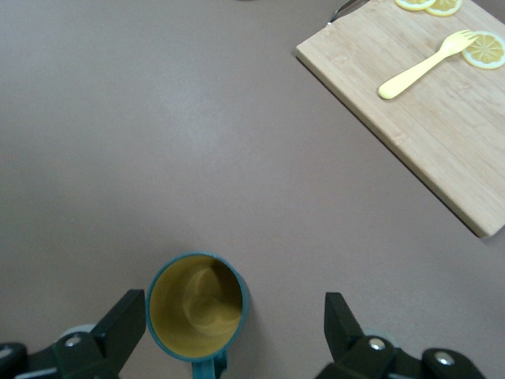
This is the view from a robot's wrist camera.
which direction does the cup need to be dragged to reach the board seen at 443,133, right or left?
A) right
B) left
A
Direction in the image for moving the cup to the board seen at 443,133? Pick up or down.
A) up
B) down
A
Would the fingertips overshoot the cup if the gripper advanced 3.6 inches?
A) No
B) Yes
A
